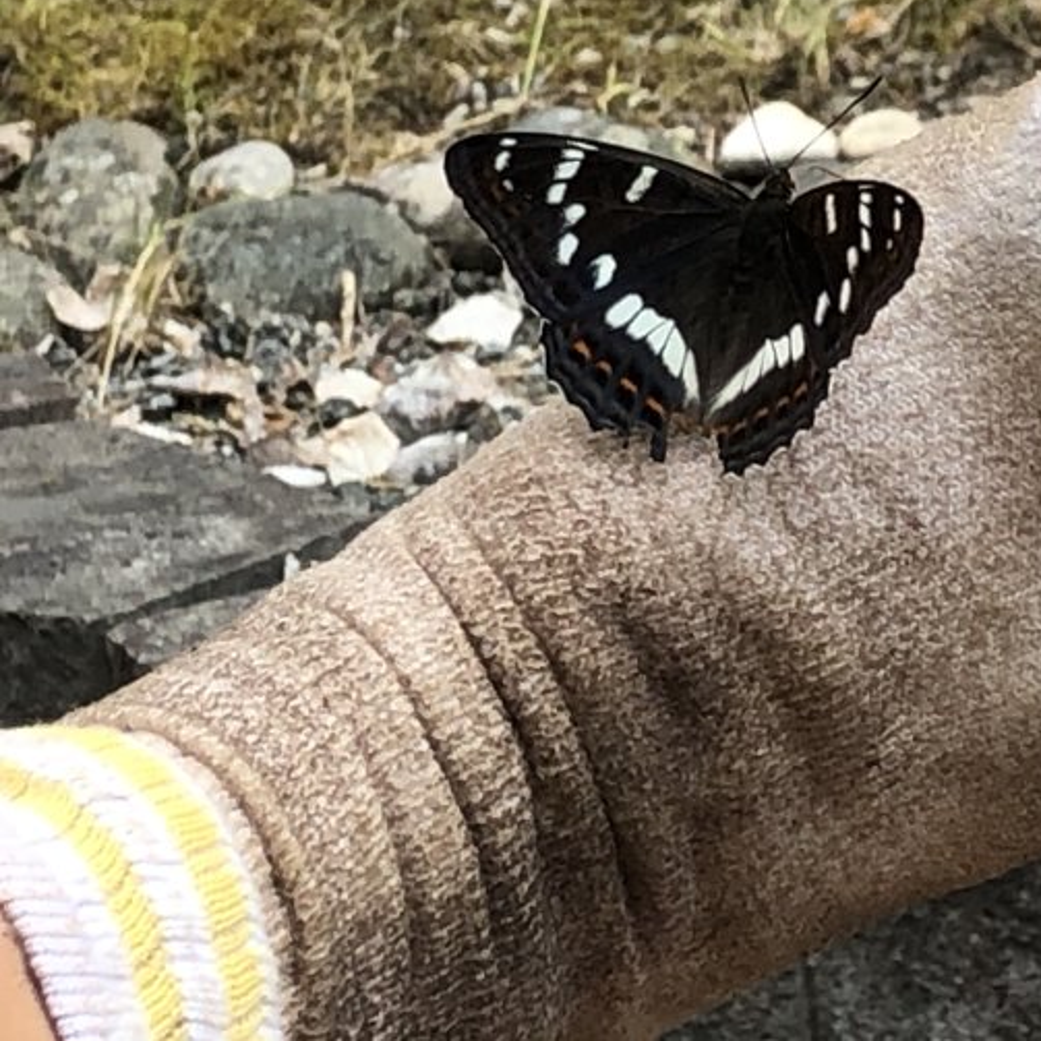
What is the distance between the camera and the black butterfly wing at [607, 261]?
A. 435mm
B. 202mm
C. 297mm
A
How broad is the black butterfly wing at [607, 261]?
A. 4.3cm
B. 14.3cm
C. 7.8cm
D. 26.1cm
A
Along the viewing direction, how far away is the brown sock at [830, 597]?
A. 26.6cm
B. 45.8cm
B
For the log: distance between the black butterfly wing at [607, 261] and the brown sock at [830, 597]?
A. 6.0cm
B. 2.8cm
A
